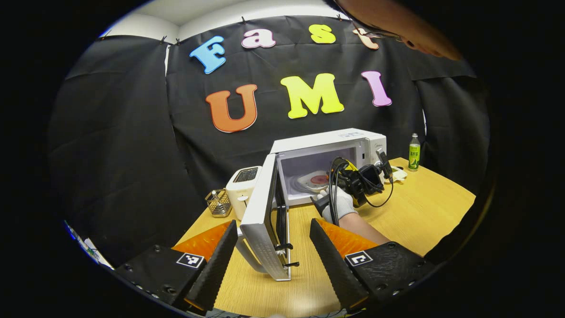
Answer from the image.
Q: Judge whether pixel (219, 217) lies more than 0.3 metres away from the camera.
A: yes
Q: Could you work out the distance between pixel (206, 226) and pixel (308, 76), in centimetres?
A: around 99.7 centimetres
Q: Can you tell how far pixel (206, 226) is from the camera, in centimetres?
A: around 45.7 centimetres
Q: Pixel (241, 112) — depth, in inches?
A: around 30.6 inches
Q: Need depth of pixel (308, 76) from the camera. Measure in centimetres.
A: around 77.2 centimetres
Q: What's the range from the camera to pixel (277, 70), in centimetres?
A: around 75.2 centimetres
